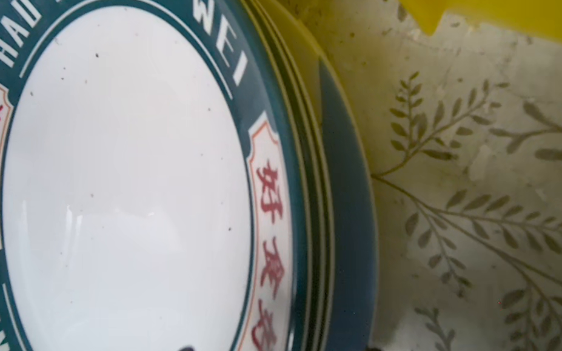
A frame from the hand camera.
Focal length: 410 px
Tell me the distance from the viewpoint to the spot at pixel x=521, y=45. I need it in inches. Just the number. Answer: 4.3
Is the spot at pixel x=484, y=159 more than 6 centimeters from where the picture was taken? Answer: Yep.
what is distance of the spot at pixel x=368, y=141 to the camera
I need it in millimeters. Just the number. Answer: 134
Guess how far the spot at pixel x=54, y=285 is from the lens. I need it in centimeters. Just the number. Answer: 18.1
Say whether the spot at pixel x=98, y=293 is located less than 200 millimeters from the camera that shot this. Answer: Yep.
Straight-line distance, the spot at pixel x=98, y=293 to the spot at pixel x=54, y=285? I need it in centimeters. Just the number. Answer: 3.1
